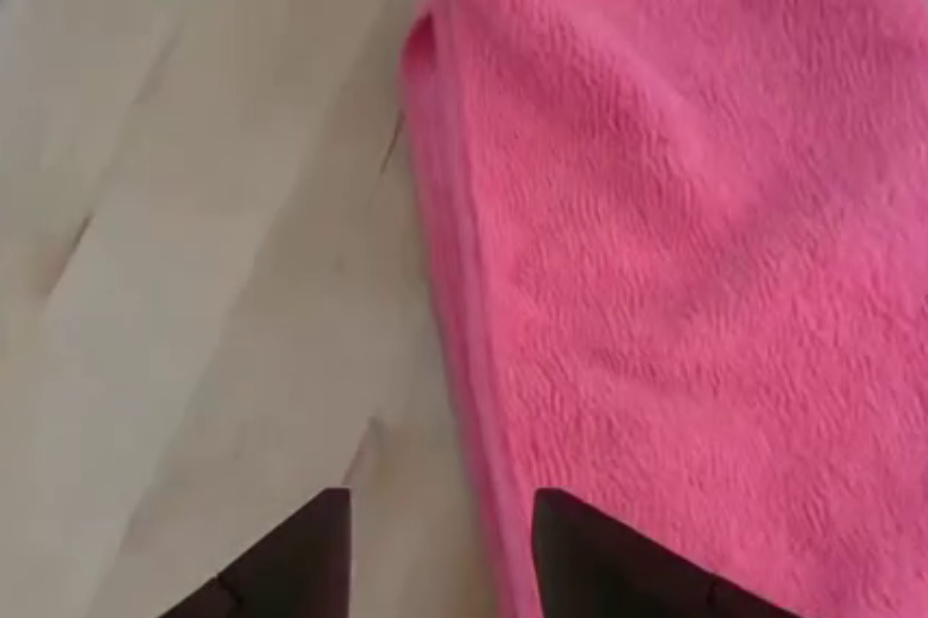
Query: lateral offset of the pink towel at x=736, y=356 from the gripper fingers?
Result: 8.4 cm to the right or so.
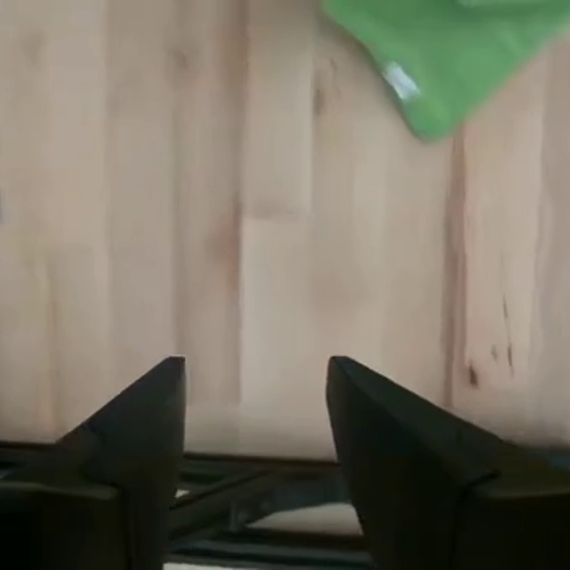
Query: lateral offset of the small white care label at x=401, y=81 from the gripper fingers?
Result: 10.6 cm to the right or so.
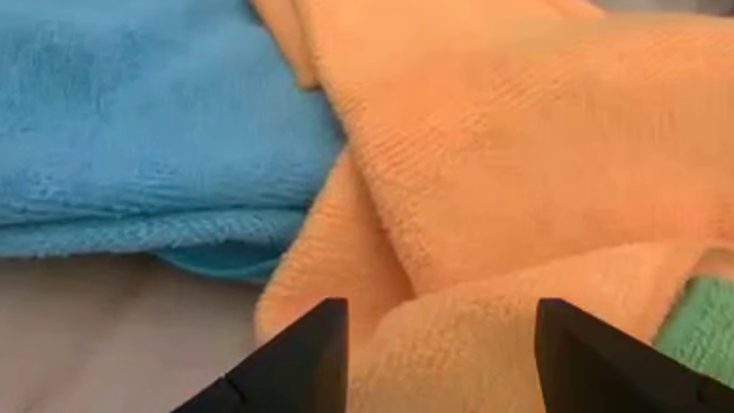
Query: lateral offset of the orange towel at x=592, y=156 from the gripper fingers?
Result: 4.1 cm to the right or so.
